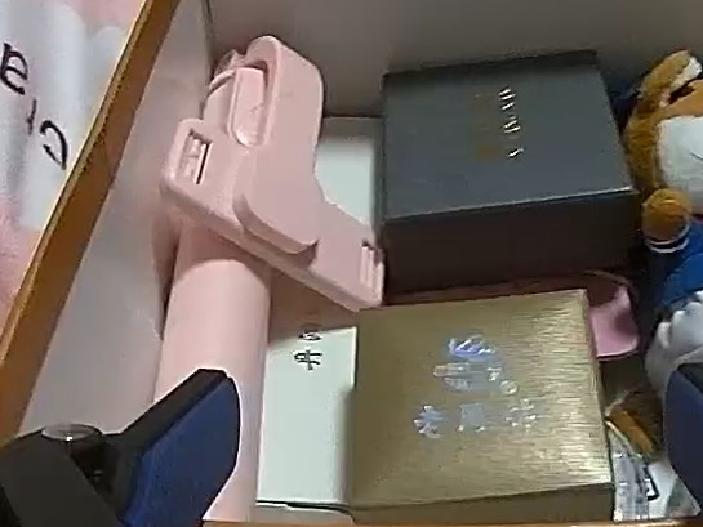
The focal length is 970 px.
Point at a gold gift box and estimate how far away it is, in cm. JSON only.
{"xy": [479, 406], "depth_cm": 23.6}
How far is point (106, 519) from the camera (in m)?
0.08
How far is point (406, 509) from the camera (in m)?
0.22
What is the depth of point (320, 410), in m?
0.24
